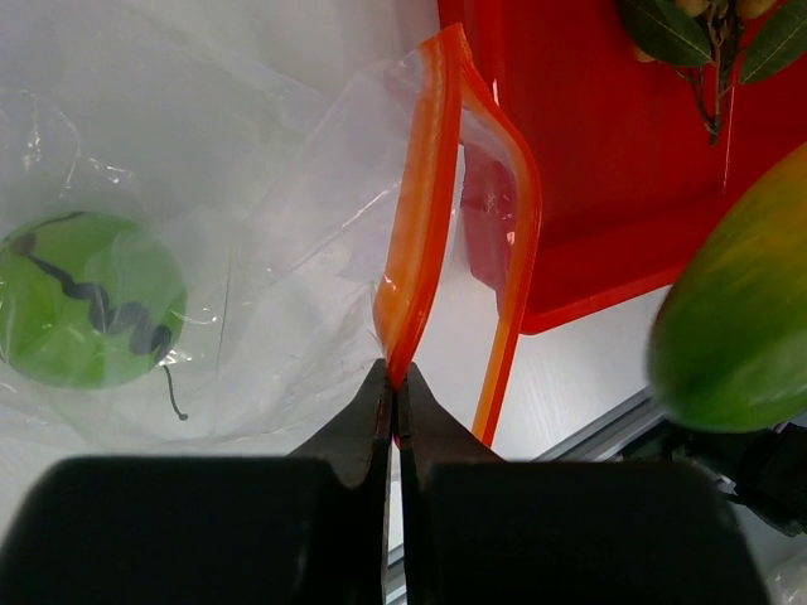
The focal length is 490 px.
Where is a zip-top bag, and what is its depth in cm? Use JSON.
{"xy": [290, 252], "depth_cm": 30.5}
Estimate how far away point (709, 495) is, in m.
0.033
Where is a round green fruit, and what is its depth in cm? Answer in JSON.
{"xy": [88, 314], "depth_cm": 25.8}
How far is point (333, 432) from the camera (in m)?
0.089
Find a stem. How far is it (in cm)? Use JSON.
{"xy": [668, 33], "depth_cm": 29.8}
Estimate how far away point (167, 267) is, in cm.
27.5
